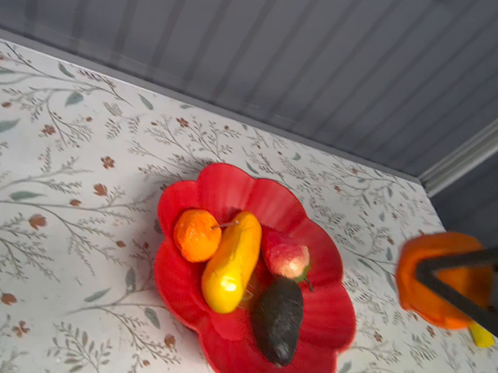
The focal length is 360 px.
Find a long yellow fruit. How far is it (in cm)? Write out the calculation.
Pixel: (231, 263)
Endpoints: (212, 309), (252, 214)
Apparent size = √((252 - 212)² + (309 - 214)²) = 103 px
Real size ≈ 11.3 cm
Distance = focal length × real size / apparent size = 360 × 11.3 / 103 = 39.5 cm
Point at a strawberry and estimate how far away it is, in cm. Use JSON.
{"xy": [285, 256], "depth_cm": 41.0}
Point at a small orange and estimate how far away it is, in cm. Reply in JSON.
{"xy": [196, 230], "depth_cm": 36.7}
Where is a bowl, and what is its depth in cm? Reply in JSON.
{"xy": [225, 192], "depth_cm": 44.6}
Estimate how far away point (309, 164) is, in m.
0.634
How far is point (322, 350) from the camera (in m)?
0.382
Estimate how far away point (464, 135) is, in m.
0.779
